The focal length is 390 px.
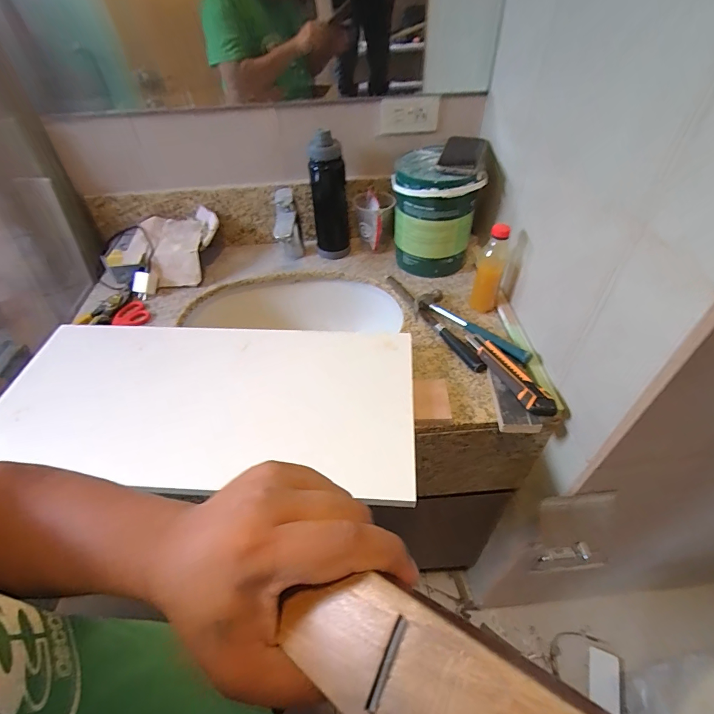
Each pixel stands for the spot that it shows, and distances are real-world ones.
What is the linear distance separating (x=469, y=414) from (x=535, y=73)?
0.558 meters

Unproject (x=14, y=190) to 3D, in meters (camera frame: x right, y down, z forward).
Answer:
(-0.738, -0.359, 0.846)

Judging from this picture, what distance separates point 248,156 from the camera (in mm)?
965

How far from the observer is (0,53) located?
2.315 feet

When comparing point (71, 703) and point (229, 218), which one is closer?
point (71, 703)

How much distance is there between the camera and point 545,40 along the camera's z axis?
587 millimetres

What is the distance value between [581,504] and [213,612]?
0.638m

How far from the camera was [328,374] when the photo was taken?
70.6 cm

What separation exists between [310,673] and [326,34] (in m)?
1.878

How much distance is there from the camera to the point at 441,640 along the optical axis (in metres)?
0.145

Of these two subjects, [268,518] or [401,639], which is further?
[268,518]

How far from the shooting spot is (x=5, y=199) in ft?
2.789

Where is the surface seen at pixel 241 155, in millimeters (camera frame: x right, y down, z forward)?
(-285, -496, 967)

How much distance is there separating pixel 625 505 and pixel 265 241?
95.7 cm

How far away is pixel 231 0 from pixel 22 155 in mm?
808

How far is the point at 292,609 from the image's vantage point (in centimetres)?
18.8

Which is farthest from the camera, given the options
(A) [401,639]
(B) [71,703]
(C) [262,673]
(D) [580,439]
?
(D) [580,439]

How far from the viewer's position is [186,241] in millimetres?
912

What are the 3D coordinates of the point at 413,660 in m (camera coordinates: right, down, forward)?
(0.021, 0.114, 0.148)

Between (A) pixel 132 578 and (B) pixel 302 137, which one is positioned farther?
(B) pixel 302 137

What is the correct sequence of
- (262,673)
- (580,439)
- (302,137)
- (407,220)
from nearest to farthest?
(262,673) < (580,439) < (407,220) < (302,137)

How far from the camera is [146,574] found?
0.211 meters

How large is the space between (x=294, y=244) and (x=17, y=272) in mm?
634
